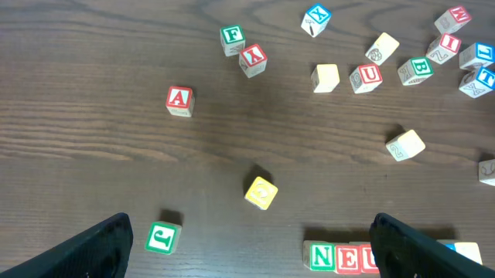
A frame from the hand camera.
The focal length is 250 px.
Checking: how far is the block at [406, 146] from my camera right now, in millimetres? About 335 millimetres
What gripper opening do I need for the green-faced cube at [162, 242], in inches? About 1.3 inches
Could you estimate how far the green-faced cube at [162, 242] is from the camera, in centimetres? About 28.3 centimetres
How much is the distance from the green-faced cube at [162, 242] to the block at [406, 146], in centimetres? About 33.1 centimetres
